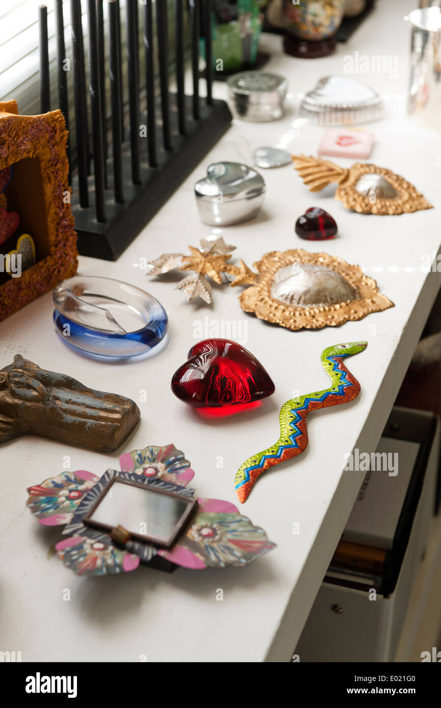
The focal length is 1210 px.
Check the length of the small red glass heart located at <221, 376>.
6.4 centimeters
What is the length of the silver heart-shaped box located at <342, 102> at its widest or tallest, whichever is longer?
7.7 centimeters
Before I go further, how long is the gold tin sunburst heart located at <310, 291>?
11.2 centimeters
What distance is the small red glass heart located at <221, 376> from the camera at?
79.9 centimeters
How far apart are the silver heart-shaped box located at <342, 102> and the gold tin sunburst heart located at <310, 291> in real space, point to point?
32.2 centimeters
